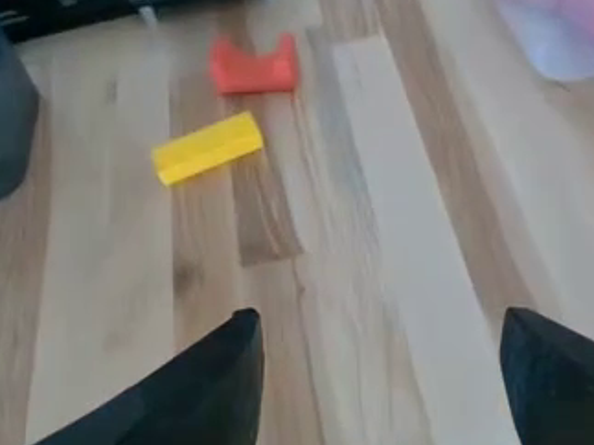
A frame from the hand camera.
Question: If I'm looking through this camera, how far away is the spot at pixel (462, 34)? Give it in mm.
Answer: 451

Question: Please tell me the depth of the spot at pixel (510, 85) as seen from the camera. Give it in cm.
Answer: 41.3

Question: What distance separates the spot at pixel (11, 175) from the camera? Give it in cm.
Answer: 43.9

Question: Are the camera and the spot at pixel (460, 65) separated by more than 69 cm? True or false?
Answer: false

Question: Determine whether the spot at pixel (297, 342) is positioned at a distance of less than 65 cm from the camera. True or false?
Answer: true

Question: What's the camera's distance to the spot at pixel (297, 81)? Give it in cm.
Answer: 45.3

